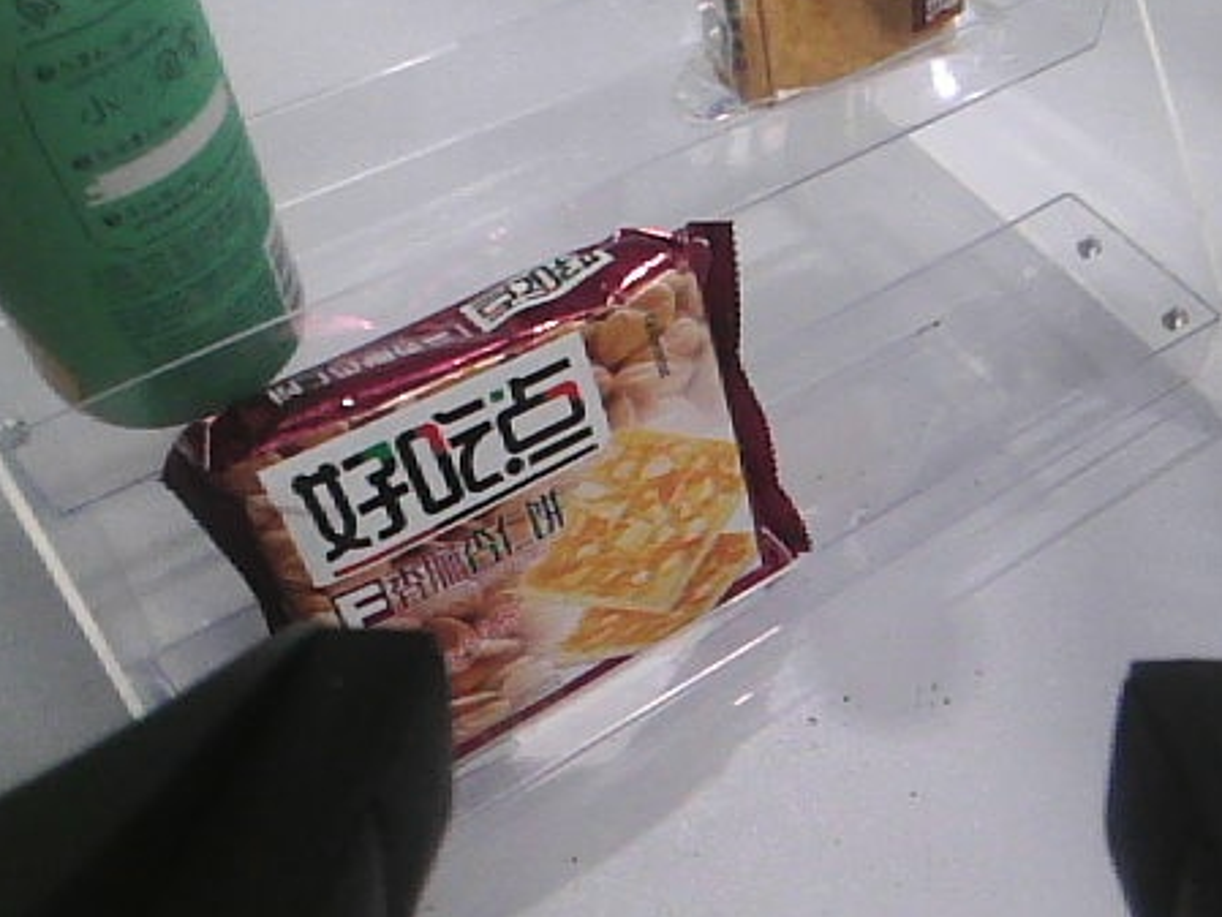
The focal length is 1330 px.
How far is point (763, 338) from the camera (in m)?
0.496
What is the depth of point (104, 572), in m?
0.425
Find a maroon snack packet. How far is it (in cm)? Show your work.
Location: (532, 480)
Edges: (268, 620), (748, 381)
Size in the image = sqrt((748 - 268)^2 + (620 - 381)^2) = 536 px
True size: about 13.7 cm
Depth = focal length * true size / size in the image = 1330 * 13.7 / 536 = 34.0 cm
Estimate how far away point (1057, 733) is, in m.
0.398
